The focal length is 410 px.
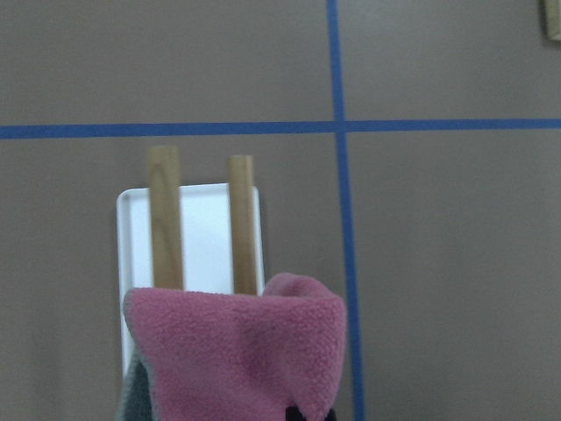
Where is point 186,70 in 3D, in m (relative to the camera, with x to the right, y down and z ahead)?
(-0.077, -0.116, 0.333)

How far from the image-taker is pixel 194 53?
33.6cm

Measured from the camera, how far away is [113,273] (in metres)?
0.308

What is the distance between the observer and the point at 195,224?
0.323 m

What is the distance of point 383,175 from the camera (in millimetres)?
368

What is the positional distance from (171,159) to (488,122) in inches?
13.19

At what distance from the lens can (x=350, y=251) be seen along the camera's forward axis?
355mm

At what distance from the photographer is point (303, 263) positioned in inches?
13.52

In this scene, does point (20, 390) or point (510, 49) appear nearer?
point (20, 390)

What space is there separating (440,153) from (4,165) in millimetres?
363

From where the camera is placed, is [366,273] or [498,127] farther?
[498,127]

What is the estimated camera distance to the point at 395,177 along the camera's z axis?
14.60 inches

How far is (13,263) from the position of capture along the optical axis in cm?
29.2

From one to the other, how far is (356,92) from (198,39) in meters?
0.144

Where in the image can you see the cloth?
(237, 352)

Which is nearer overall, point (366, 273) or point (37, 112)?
point (37, 112)

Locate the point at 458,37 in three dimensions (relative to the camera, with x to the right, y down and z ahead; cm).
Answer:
(17.4, -17.2, 39.8)

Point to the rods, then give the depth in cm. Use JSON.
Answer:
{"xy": [166, 219], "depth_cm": 18.8}

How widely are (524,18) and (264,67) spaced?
0.937ft
